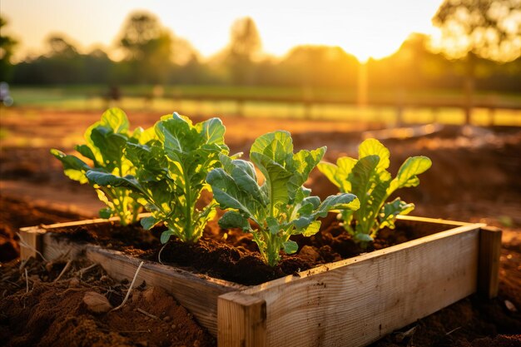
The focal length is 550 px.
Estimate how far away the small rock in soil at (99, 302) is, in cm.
225.2
